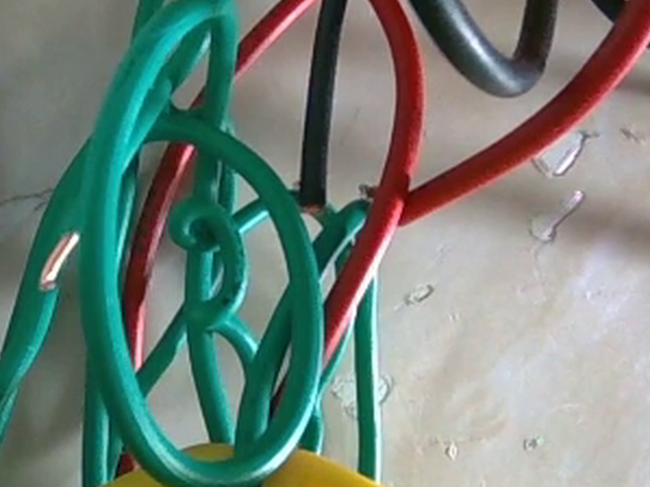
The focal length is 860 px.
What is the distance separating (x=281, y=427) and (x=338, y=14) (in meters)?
0.05

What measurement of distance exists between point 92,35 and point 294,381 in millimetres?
55

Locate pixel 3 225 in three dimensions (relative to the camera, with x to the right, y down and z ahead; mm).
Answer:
(-40, -2, 104)

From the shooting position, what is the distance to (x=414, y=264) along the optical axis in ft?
0.41

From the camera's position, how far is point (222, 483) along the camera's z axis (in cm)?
7.6

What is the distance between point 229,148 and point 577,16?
0.236 ft

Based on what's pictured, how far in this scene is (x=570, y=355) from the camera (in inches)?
5.27

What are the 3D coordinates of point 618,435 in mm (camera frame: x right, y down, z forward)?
(44, 29, 137)

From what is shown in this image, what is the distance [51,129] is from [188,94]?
1.8 cm

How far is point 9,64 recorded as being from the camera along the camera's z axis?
104mm

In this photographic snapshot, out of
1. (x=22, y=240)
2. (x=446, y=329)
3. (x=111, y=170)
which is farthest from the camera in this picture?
(x=446, y=329)

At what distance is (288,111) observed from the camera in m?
0.12

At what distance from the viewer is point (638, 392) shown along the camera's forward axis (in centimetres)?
13.8

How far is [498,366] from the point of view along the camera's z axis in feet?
0.42

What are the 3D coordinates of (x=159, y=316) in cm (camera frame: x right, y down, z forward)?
(-2.2, 0.9, 11.0)

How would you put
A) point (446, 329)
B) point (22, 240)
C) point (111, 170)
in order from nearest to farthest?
point (111, 170) → point (22, 240) → point (446, 329)

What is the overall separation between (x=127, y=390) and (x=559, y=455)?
82 mm

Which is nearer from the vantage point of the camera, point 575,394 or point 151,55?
point 151,55

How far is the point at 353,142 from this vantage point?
0.396ft

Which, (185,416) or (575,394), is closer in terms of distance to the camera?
(185,416)

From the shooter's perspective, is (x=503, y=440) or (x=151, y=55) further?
(x=503, y=440)

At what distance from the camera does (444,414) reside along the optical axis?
0.13m
